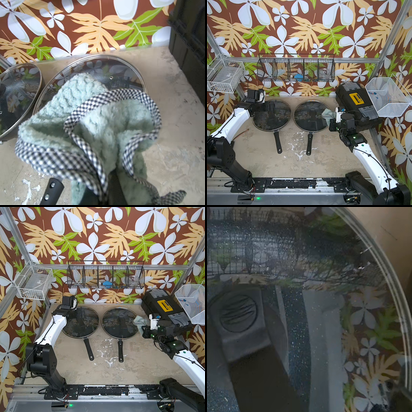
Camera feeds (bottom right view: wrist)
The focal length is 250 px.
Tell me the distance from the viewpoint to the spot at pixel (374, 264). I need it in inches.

I'd say 9.8in.

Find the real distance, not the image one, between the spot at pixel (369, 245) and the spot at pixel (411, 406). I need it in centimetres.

17.3cm

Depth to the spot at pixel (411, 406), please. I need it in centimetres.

It's about 9.9cm away.

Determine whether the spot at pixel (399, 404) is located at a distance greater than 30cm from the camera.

nope

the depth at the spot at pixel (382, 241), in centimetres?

Close to 36.2cm.

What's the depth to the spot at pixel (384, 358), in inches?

9.7in, roughly.

